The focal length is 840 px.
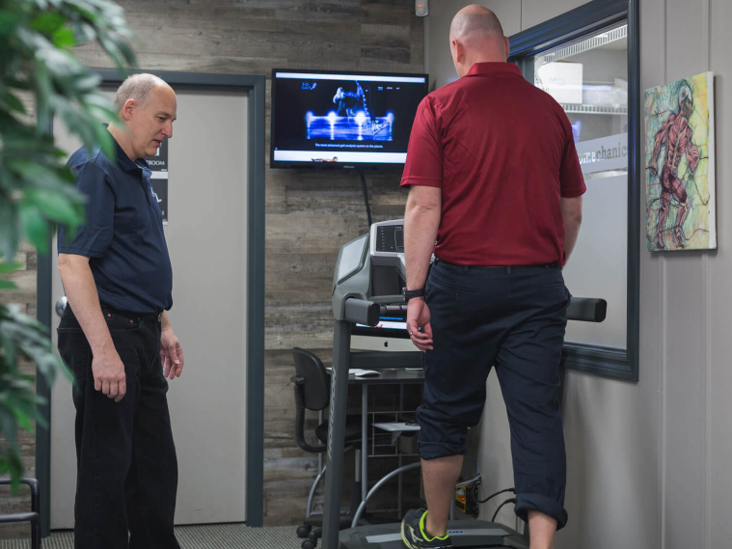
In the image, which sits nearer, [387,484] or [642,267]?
[642,267]

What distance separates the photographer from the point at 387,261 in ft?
8.51

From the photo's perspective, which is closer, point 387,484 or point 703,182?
point 703,182

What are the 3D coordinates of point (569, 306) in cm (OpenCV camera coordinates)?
(60, 9, 247)

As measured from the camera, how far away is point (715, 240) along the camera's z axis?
2123mm

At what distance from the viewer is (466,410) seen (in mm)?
2237

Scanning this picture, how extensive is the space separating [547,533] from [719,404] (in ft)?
1.84

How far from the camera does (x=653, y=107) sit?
2.39 meters

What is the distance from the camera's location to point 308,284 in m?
3.94

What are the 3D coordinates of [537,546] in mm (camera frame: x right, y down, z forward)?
(416, 659, 2029)

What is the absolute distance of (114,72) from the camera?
3.74 m

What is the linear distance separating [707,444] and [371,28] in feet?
8.65

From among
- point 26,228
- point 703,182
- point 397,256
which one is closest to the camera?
point 26,228

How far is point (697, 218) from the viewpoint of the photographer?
2.16m

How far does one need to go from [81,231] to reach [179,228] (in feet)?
6.02

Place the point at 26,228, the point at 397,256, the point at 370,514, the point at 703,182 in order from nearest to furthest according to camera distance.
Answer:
the point at 26,228 < the point at 703,182 < the point at 397,256 < the point at 370,514

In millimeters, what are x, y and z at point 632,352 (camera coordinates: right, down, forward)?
(796, 234, 2493)

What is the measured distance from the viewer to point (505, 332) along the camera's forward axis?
7.02 ft

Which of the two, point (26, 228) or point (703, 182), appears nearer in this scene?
point (26, 228)

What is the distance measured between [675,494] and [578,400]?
1.92ft

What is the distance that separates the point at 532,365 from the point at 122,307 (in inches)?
42.1

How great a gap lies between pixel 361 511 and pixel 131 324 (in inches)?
62.8

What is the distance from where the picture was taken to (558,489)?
205 cm
